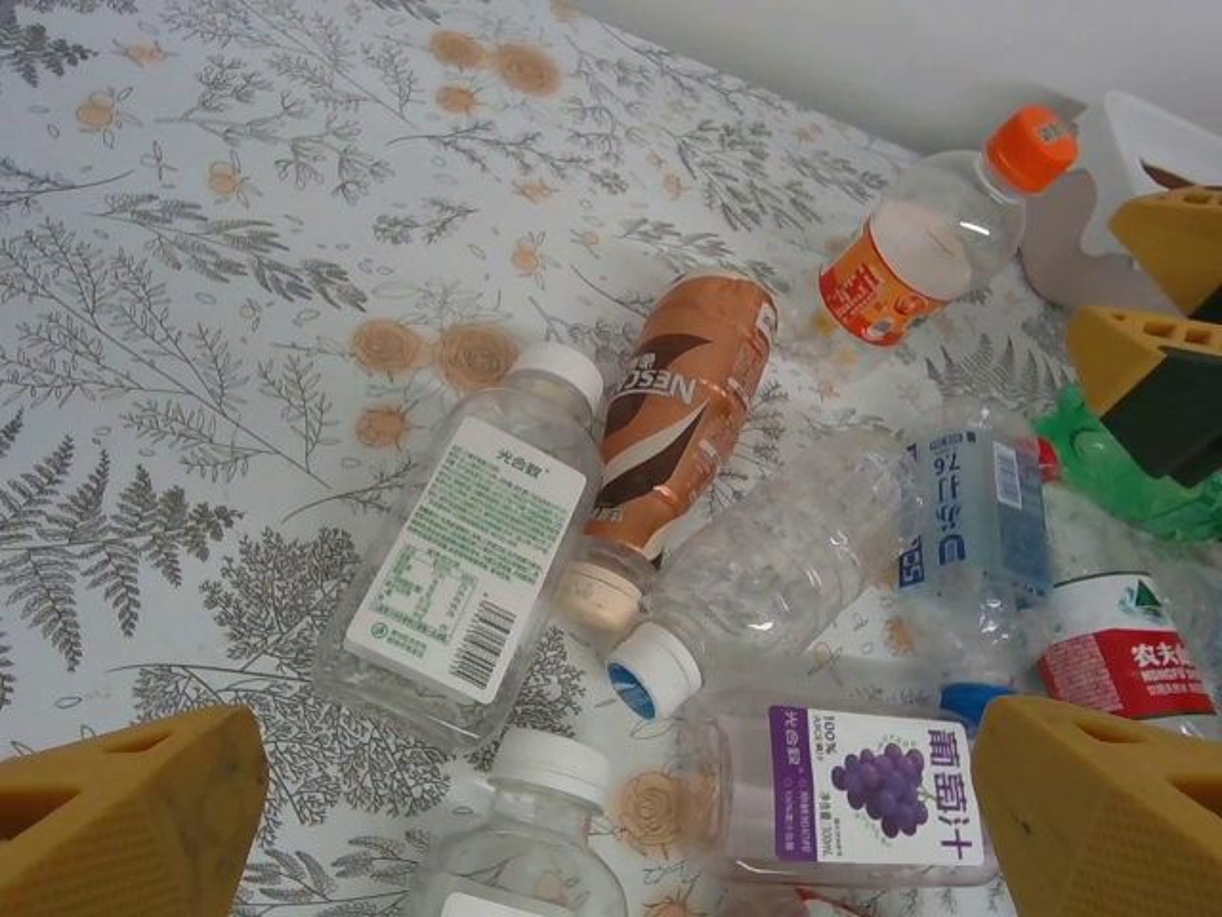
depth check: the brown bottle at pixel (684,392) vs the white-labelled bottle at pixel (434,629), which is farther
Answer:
The brown bottle is deeper.
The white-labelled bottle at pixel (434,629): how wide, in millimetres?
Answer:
Close to 59 mm.
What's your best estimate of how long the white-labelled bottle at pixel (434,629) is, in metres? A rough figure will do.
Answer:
0.16 m, roughly.
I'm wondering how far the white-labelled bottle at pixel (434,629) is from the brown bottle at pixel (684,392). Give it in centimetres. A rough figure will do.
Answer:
It comes to 14 cm.
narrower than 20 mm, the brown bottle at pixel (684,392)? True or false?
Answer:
False.
